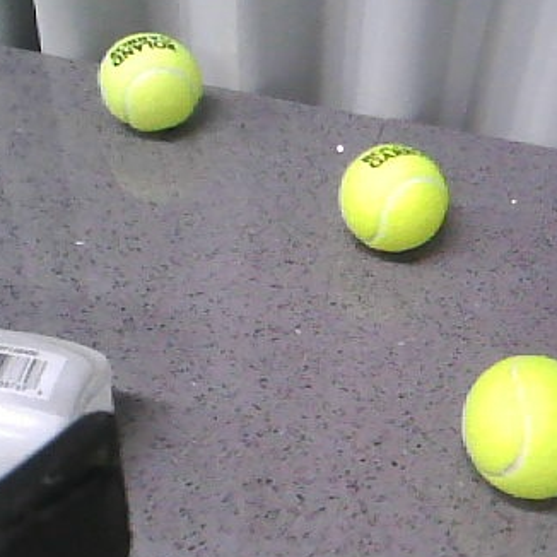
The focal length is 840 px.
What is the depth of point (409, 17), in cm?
62.2
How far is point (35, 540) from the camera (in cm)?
8.9
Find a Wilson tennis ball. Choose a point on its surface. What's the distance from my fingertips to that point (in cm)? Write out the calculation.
Where the fingertips would meet: at (414, 462), depth ≈ 11.7 cm
Wilson tennis ball: at (392, 195), depth ≈ 50.3 cm
Ahead = object depth - fingertip depth = 50.3 - 11.7 = 38.6 cm
Right of the fingertips ≈ -0.3 cm
Down from the fingertips ≈ -5.3 cm
Total distance = √(ahead² + right² + down²) = √(38.6² + (-0.3)² + (-5.3)²) = 39.0 cm
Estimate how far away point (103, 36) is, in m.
0.674
